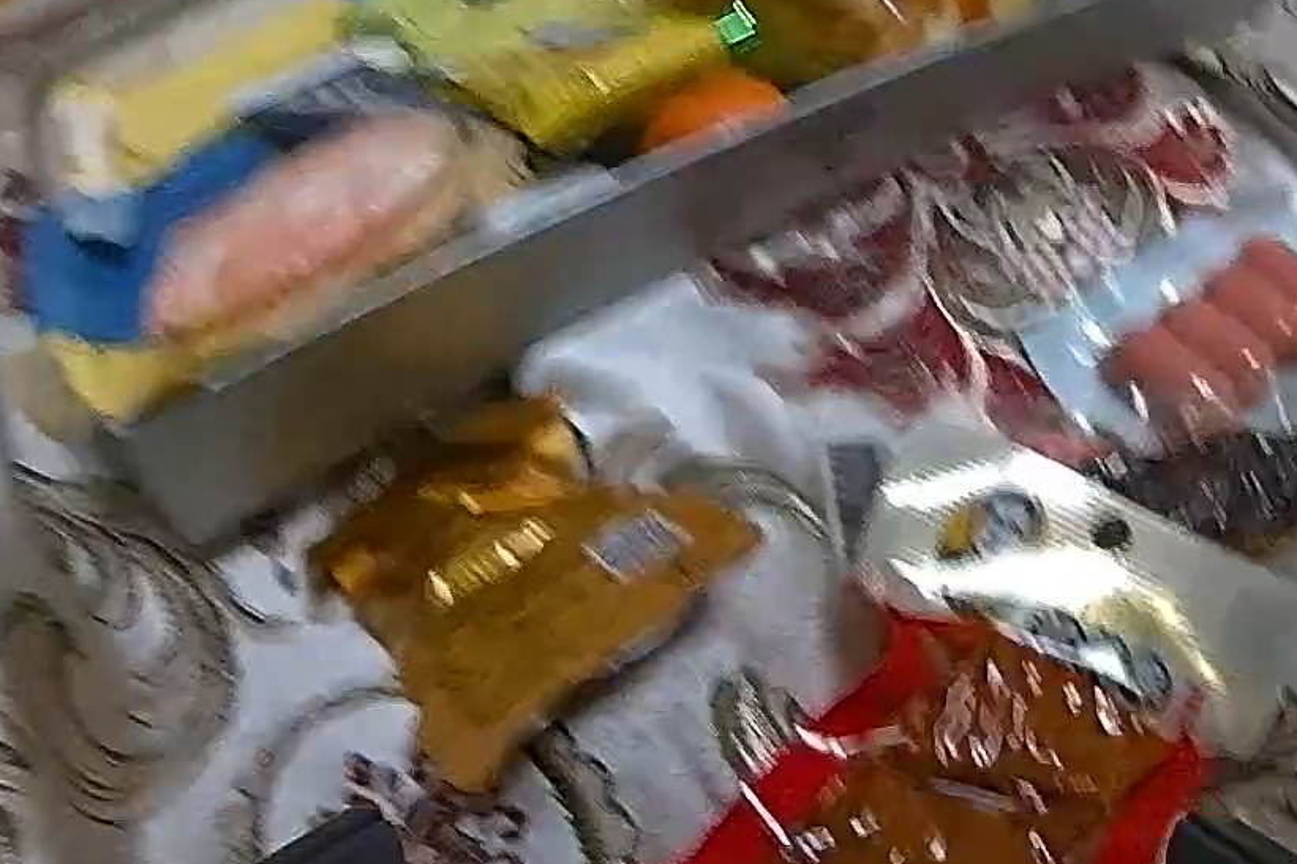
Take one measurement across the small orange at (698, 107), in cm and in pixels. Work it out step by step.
True size ~ 3.0 cm
Endpoints: (647, 123), (771, 85)
Size in the image = sqrt((771 - 647)**2 + (123 - 85)**2) = 130 px
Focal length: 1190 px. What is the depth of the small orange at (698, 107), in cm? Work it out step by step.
Depth = focal length * true size / size in the image = 1190 * 3.0 / 130 = 27.5 cm
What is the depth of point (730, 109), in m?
0.256
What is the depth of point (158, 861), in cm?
16.9
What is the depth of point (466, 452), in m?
0.231
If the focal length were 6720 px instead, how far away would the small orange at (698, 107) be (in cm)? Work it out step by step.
Depth = focal length * true size / size in the image = 6720 * 3.0 / 130 = 155.1 cm
